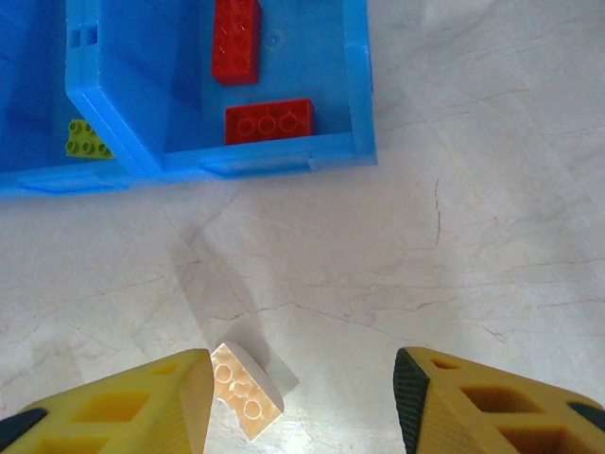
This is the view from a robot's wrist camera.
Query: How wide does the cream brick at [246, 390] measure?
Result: 3.5 centimetres
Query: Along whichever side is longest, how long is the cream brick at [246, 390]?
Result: 6.3 centimetres
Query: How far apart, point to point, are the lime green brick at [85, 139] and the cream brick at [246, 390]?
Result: 23.9 centimetres
